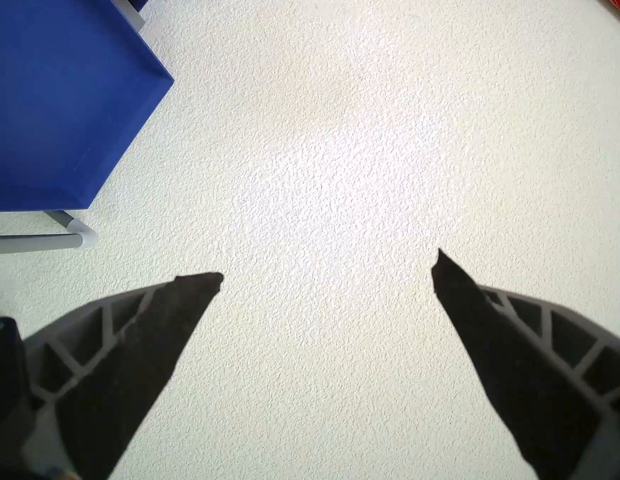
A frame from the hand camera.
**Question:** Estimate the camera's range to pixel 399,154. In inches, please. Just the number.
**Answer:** 15.3

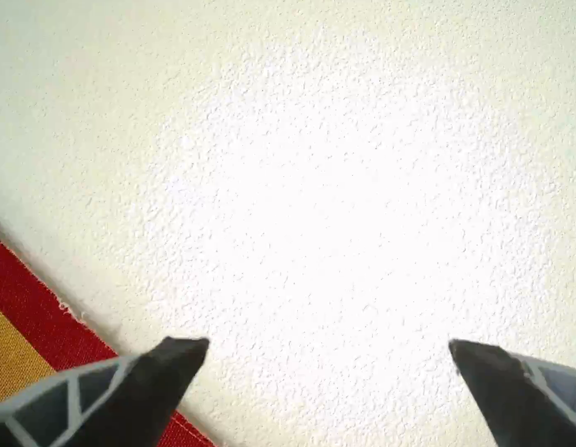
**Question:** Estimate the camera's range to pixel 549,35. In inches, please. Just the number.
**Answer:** 12.7

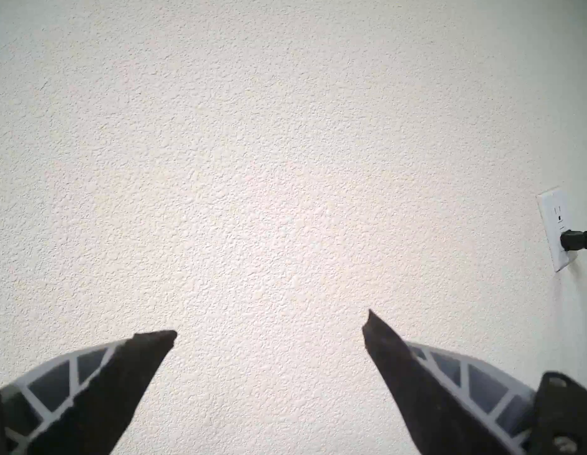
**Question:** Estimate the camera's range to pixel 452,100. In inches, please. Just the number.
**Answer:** 15.1

